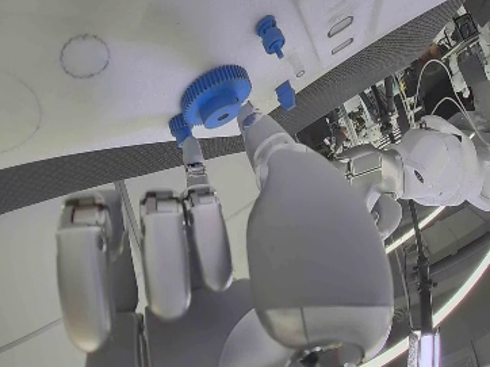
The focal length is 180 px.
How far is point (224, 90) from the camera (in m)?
0.135
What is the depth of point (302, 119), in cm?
48.0
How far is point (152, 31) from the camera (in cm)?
7.1
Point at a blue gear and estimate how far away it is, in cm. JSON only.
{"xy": [217, 96], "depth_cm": 13.7}
